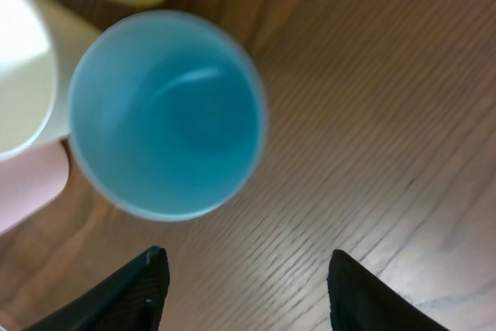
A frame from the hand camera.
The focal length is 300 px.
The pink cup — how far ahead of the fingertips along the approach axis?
6.1 cm
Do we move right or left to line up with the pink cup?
left
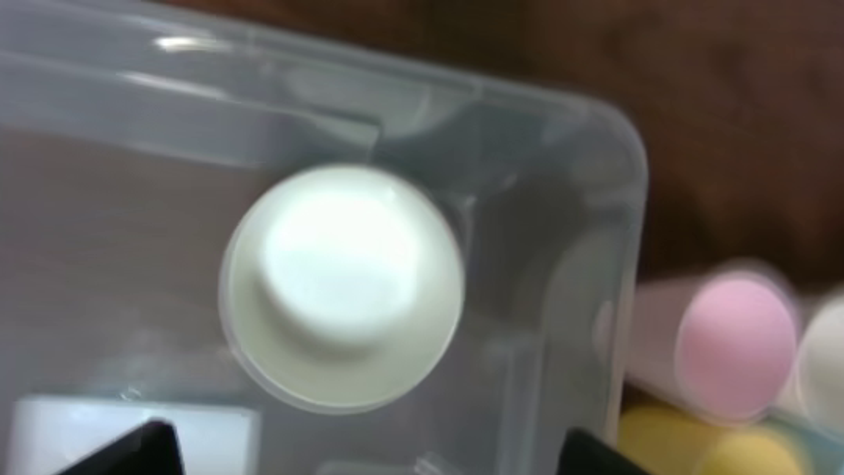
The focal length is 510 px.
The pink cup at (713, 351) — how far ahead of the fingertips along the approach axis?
15.6 cm
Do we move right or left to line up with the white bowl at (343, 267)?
left
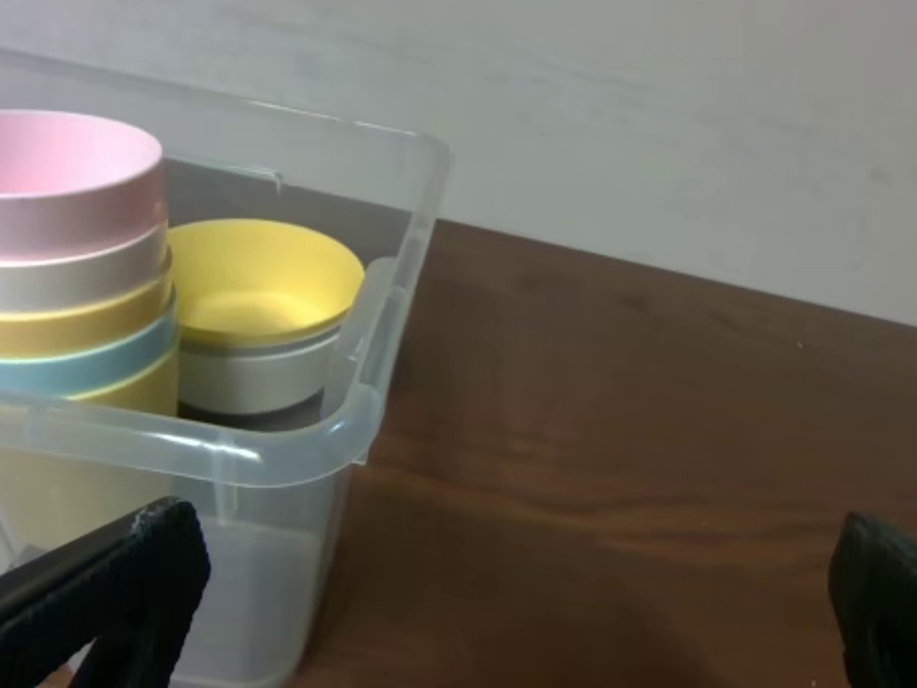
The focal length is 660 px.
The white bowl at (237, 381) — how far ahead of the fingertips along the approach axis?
19.5 cm
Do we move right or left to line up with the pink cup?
left
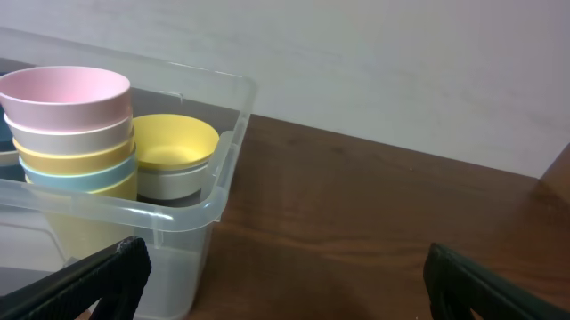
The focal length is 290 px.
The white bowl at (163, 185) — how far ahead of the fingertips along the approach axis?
19.5 cm
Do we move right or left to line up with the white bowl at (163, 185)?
left
